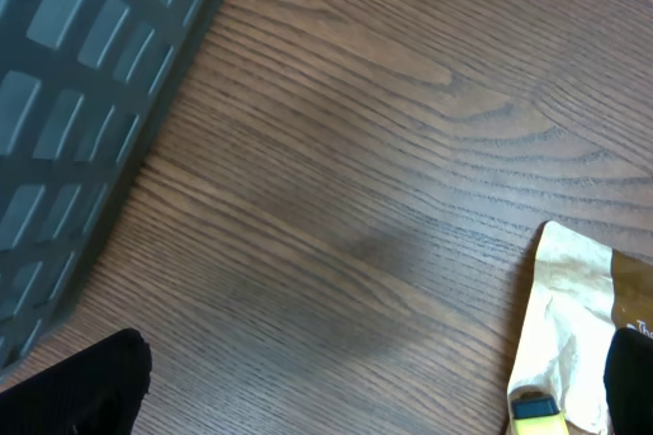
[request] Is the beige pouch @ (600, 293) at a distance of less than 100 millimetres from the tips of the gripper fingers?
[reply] no
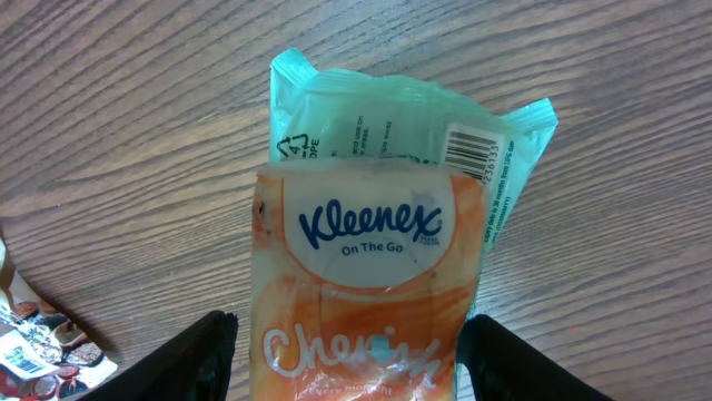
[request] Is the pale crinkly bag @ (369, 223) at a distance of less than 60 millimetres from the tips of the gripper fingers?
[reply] yes
